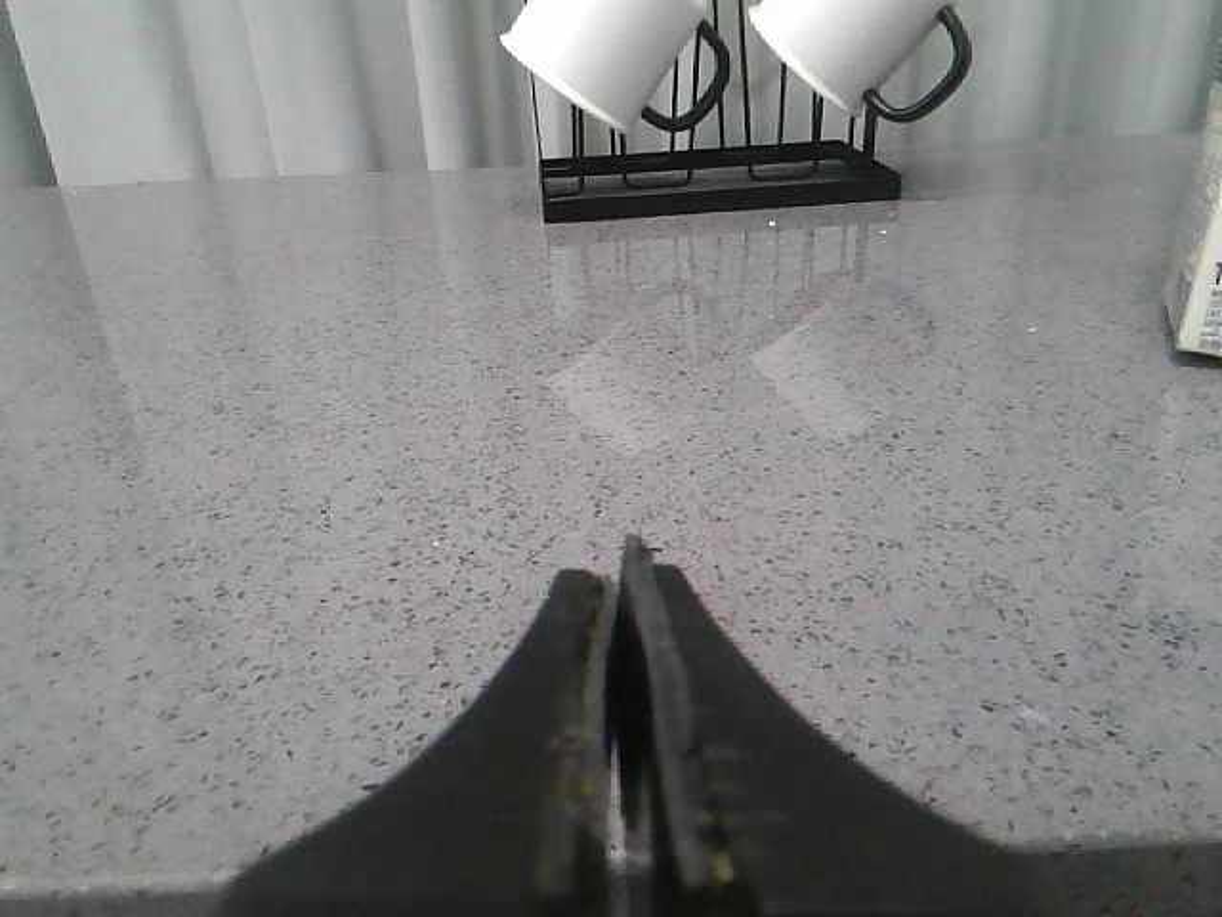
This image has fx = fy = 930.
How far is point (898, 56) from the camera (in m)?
0.540
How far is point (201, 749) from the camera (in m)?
0.203
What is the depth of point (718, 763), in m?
0.072
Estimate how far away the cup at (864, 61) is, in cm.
51.2
